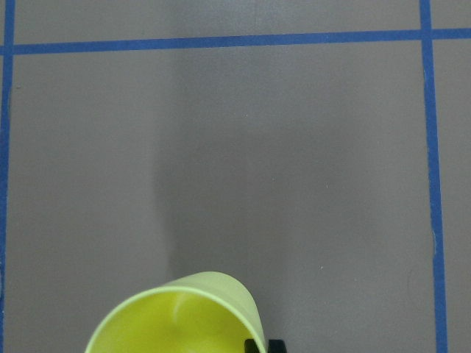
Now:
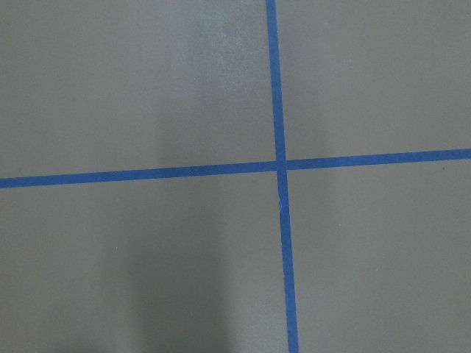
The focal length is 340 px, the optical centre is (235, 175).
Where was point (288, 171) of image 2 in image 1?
[434, 41]
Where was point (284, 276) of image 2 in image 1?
[427, 150]
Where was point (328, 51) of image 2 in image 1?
out of view
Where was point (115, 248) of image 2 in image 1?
[245, 116]
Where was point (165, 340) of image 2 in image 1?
[297, 213]
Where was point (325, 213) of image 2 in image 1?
out of view
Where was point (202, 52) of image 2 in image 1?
out of view
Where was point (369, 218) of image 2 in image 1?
out of view
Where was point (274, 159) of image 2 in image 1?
[418, 27]
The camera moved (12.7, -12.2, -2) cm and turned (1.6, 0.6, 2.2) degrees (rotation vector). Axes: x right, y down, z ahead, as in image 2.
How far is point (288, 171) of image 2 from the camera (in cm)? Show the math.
In image 1: (434, 41)
Lens distortion: small
With the camera's turn undone = (434, 41) rotated by (-1.6, -0.6, -2.2) degrees = (422, 45)
Parallax in x = 422 - 288 = 134 px
Pixels from centre = 422 - 235 = 187 px
Depth = (focal length * move right - pixels from centre * move ahead) / parallax = (340 * 12.7 - 187 * (-2)) / 134 = (4318 - (-374)) / 134 = 4692 / 134 = 35.0 cm
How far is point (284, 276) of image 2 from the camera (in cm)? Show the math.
In image 1: (427, 150)
Lens distortion: small
With the camera's turn undone = (427, 150) rotated by (-1.6, -0.6, -2.2) degrees = (421, 152)
Parallax in x = 421 - 284 = 137 px
Pixels from centre = 421 - 235 = 186 px
Depth = (focal length * move right - pixels from centre * move ahead) / parallax = (340 * 12.7 - 186 * (-2)) / 137 = (4318 - (-372)) / 137 = 4690 / 137 = 34.2 cm
